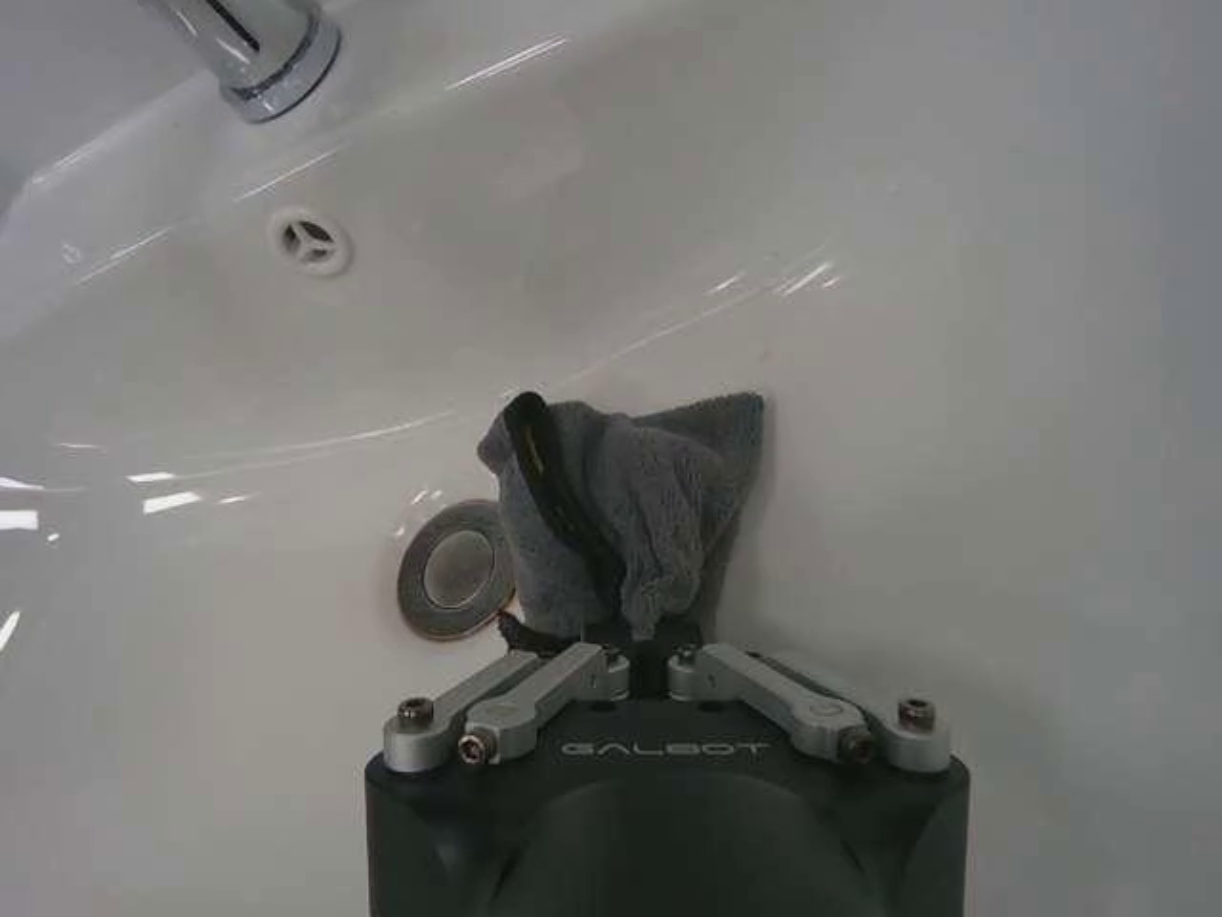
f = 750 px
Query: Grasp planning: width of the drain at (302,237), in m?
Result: 0.030 m wide.
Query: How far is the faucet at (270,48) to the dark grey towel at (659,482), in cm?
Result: Estimated: 19.9 cm.
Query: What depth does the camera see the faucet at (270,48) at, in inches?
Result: Maybe 9.8 in.
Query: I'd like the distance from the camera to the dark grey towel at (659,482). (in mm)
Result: The depth is 210 mm.
